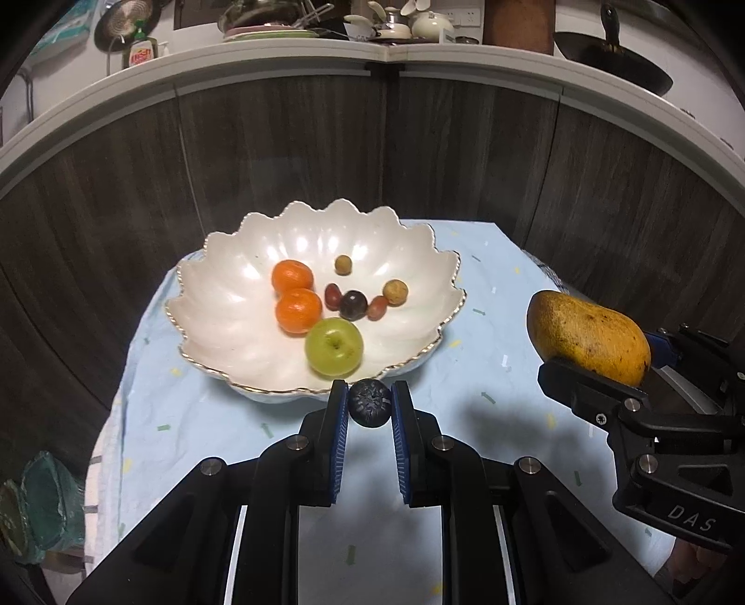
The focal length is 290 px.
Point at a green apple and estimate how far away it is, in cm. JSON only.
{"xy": [335, 345], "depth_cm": 21.8}
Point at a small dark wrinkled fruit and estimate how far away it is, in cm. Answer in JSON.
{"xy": [368, 395], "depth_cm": 11.4}
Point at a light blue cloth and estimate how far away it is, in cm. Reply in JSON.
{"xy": [366, 549], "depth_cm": 14.4}
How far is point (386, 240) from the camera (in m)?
0.342
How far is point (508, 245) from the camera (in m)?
0.405
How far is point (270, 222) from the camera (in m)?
0.341
